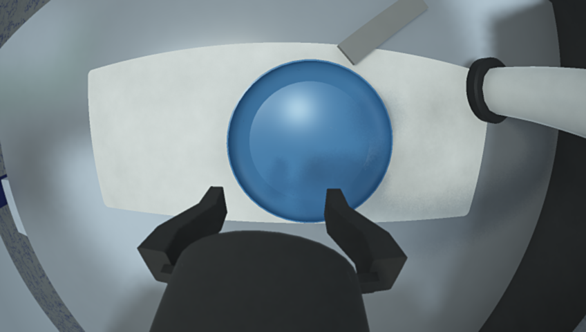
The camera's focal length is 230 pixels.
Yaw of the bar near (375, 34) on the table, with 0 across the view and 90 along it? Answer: about 42°
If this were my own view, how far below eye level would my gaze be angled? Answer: about 74°
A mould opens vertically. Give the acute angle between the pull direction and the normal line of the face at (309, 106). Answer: about 0°
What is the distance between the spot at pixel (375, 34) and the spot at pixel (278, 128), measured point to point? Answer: about 15 centimetres
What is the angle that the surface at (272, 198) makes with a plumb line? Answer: about 59°
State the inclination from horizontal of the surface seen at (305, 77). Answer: about 23°
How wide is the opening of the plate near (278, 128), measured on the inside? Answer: about 17 centimetres
